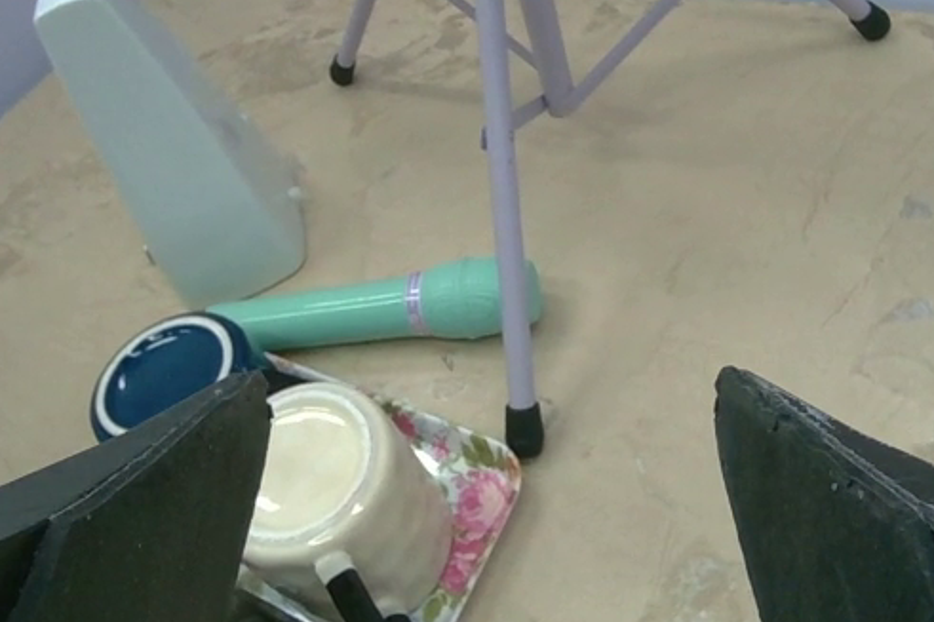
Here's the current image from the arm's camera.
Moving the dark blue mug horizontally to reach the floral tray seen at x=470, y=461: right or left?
right
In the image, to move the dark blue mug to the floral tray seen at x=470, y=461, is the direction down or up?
down
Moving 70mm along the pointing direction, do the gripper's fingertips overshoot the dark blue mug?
No
